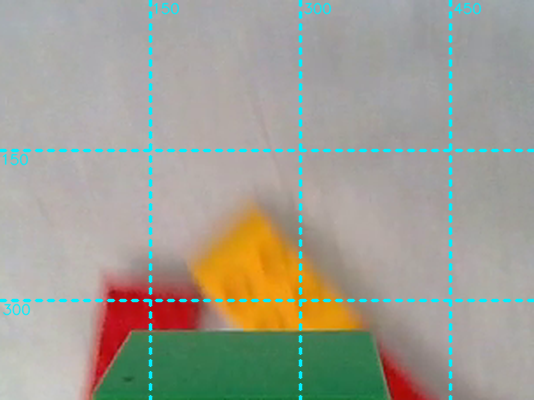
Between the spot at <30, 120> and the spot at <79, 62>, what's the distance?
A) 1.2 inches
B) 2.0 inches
A) 1.2 inches
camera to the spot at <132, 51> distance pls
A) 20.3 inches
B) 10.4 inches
B) 10.4 inches
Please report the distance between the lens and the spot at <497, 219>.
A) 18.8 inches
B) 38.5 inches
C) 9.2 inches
C) 9.2 inches
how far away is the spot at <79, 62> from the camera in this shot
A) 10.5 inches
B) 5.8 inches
A) 10.5 inches
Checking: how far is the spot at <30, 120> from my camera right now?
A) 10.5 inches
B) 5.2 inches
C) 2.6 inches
A) 10.5 inches
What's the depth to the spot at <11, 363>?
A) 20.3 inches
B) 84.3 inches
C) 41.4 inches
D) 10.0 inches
D) 10.0 inches
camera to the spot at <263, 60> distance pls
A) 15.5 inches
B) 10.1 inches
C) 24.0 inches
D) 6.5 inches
B) 10.1 inches
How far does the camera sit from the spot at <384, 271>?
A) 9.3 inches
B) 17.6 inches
A) 9.3 inches
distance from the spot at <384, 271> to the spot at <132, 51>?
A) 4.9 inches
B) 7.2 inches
A) 4.9 inches
